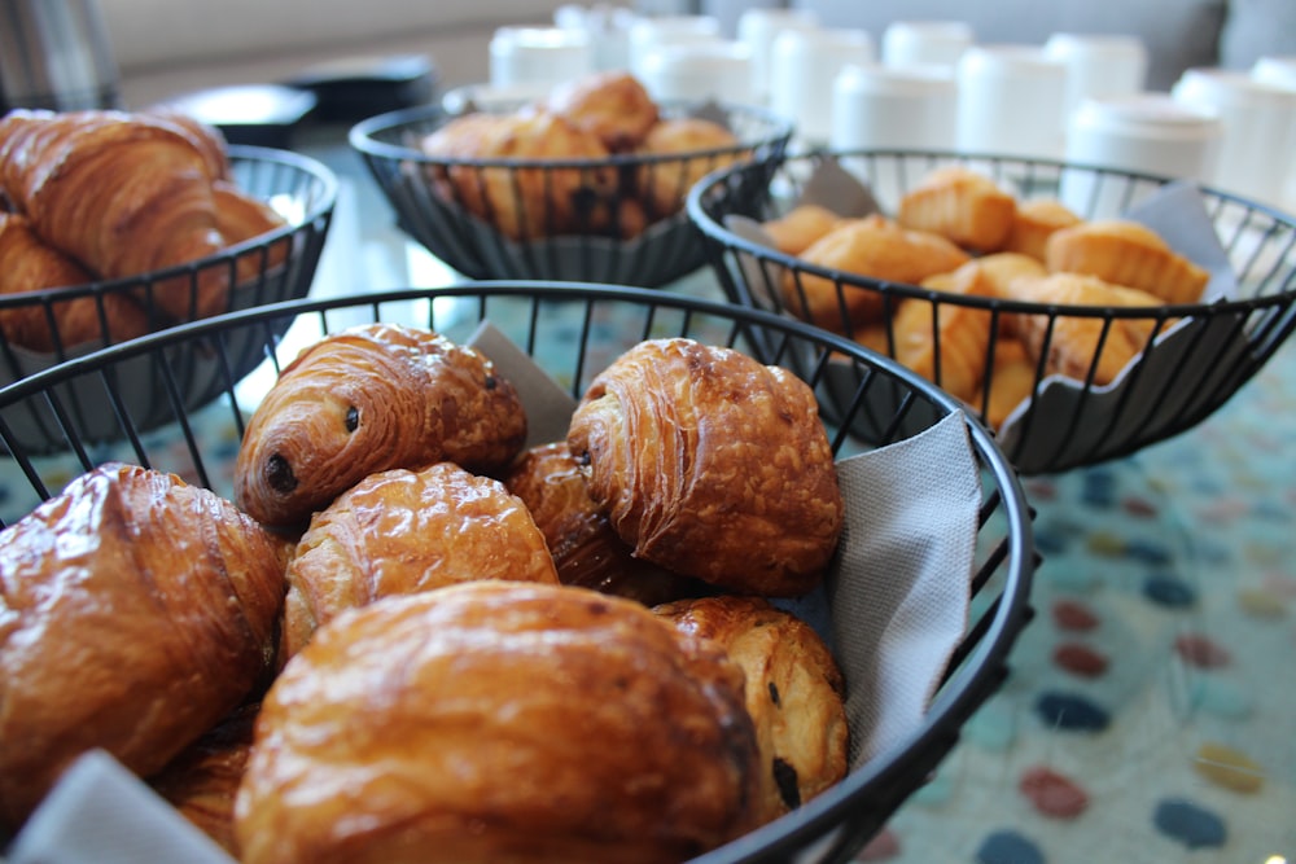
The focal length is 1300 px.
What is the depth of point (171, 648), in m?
0.33
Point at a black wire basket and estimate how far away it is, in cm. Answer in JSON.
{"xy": [529, 196], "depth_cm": 65.0}
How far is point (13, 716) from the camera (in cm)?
31.1
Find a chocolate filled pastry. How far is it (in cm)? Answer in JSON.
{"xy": [372, 417], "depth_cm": 39.0}
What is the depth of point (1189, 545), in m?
0.50
